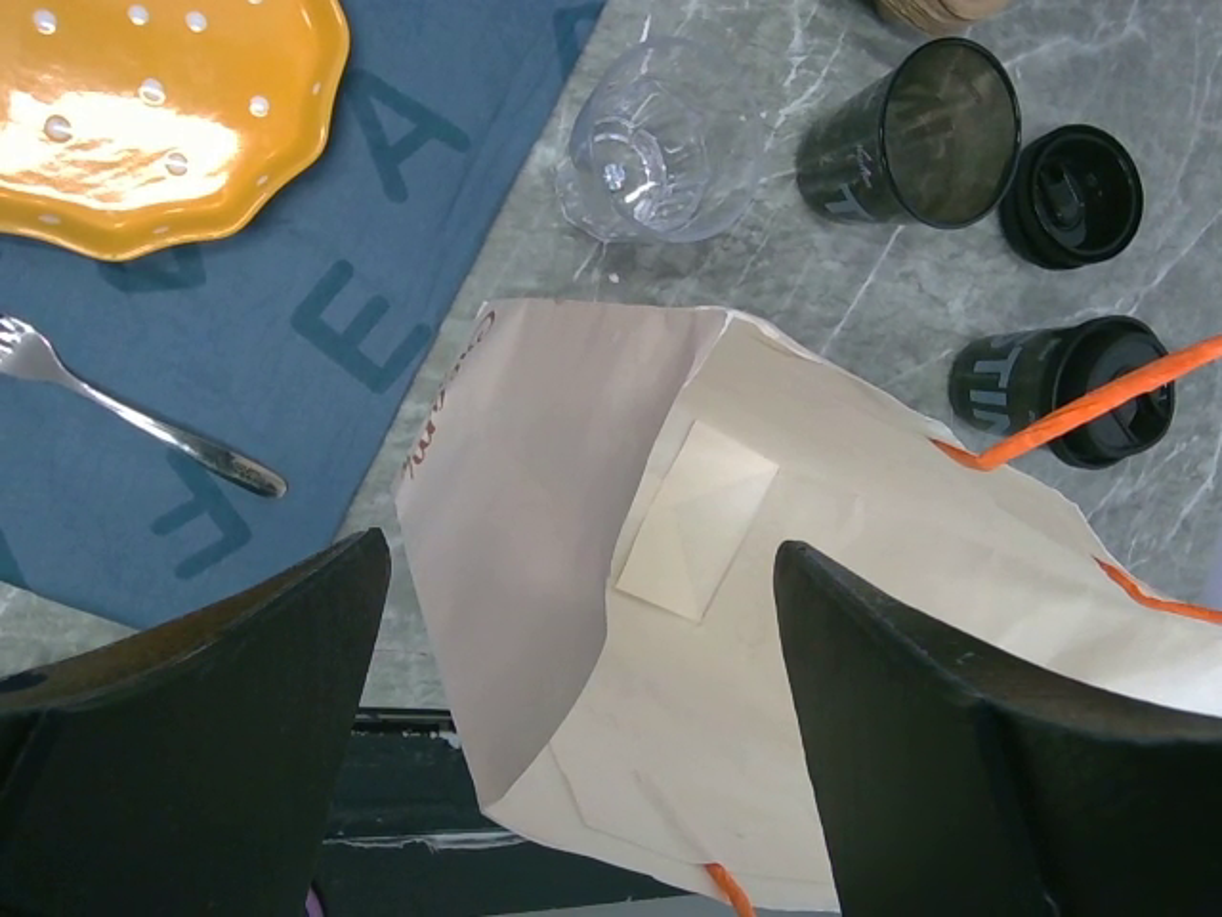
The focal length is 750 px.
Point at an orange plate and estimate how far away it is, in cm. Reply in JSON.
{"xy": [159, 115], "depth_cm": 31.9}
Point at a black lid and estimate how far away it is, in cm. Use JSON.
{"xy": [1072, 209], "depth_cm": 49.3}
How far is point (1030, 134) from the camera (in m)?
0.497
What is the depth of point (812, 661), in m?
0.121
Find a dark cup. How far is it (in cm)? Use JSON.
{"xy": [923, 148], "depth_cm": 42.5}
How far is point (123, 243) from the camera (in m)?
0.318
